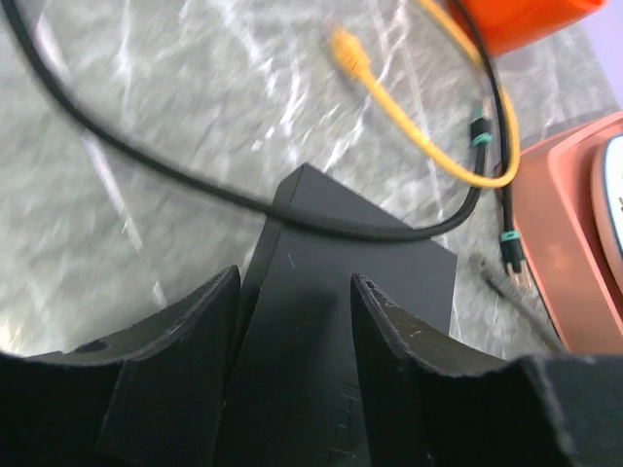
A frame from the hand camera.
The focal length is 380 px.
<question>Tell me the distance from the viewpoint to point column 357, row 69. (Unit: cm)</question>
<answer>21.6</answer>
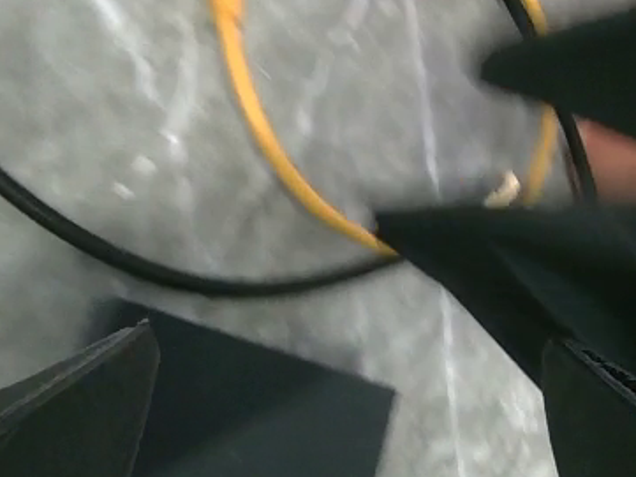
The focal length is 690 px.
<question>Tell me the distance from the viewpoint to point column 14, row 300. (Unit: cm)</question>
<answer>20.1</answer>
